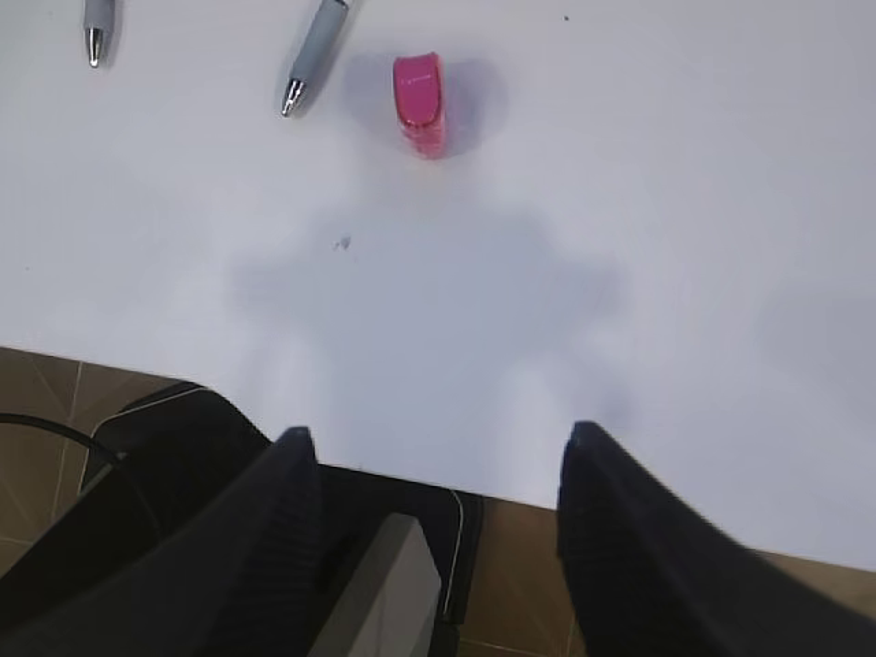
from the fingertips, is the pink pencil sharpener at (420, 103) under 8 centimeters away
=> nope
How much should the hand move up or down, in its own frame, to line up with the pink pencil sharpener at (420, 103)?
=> 3.5 centimeters up
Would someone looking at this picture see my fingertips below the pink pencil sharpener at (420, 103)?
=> yep
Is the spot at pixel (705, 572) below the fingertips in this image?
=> yep
